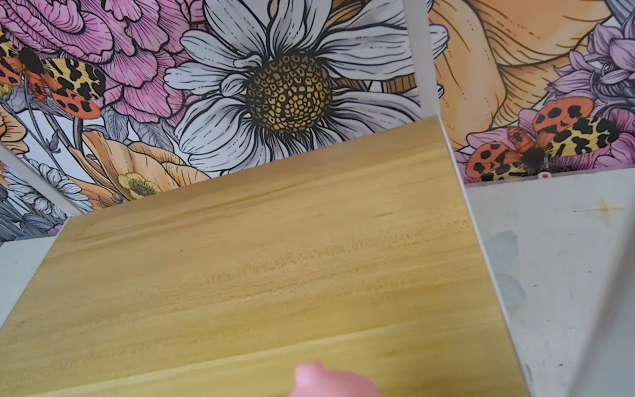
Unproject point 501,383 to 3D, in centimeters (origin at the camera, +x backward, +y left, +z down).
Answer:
(-11.5, -6.6, 6.2)

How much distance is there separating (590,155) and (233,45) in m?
0.394

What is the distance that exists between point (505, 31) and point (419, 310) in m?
0.281

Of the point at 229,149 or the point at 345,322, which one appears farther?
the point at 229,149

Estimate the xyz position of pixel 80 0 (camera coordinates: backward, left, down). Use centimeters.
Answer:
(-40.3, 22.0, -17.1)

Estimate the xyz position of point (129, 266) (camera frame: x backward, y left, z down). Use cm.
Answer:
(-24.3, 11.7, 4.2)

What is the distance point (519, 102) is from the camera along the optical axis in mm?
360

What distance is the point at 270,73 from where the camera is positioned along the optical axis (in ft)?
1.325

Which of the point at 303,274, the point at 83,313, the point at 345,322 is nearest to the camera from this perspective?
the point at 345,322

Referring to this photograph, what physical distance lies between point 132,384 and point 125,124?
389 millimetres

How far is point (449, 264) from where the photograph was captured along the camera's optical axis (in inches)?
6.20

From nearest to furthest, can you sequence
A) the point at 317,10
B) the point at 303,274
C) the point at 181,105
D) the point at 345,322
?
the point at 345,322 < the point at 303,274 < the point at 317,10 < the point at 181,105

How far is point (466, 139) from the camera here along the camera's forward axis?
1.312 ft

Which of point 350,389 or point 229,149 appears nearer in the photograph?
point 350,389

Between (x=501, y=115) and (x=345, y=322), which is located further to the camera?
(x=501, y=115)

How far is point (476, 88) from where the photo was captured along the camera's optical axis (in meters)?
0.362

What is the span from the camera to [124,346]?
0.195 m

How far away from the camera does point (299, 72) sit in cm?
39.5

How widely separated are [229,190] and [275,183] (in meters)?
0.035

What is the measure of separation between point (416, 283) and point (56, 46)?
1.522ft

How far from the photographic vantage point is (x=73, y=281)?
9.95 inches

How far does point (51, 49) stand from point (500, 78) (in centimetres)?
46.9

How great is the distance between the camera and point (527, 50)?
32.9cm
